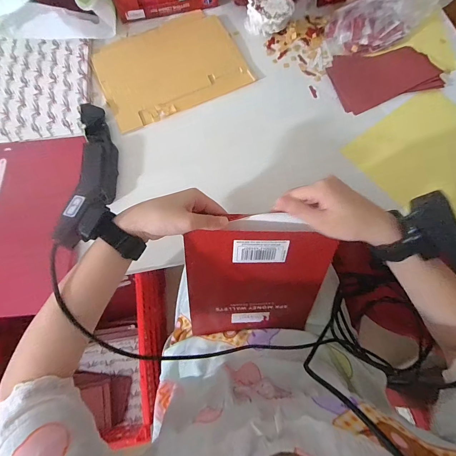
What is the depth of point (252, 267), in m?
0.40
